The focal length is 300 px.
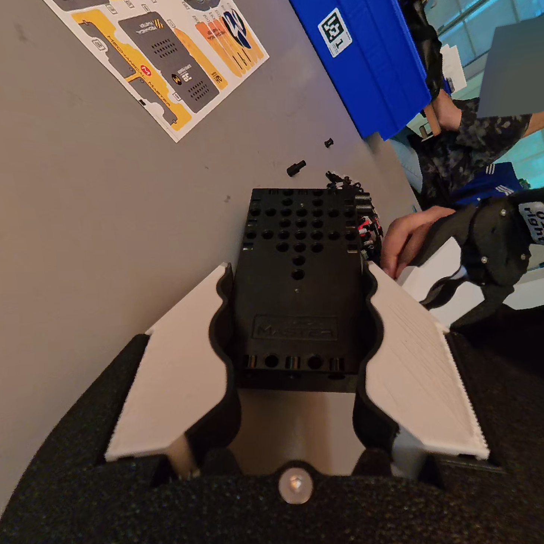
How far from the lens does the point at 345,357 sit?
0.355 ft

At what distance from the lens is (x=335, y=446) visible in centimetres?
17.8

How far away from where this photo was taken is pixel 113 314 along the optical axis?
4.55 inches

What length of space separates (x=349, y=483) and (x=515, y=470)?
0.034m

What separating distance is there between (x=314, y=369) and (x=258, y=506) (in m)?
0.062

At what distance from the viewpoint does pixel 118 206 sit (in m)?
0.133

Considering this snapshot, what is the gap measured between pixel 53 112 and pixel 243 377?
0.125 meters

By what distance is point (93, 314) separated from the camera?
0.111 metres

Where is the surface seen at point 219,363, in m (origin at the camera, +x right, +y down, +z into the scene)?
(-0.014, 0.025, 0.080)

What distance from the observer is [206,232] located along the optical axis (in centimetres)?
16.5

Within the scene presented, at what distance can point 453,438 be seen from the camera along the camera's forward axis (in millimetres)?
57

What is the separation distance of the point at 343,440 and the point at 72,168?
0.204 m

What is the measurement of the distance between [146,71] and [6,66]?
0.220 feet

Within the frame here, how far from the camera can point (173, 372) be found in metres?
0.079

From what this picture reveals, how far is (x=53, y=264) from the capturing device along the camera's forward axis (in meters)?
0.108

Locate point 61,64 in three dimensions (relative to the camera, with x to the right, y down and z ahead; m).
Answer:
(-0.085, -0.084, 0.139)

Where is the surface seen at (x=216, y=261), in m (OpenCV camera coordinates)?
(-0.028, -0.004, 0.163)
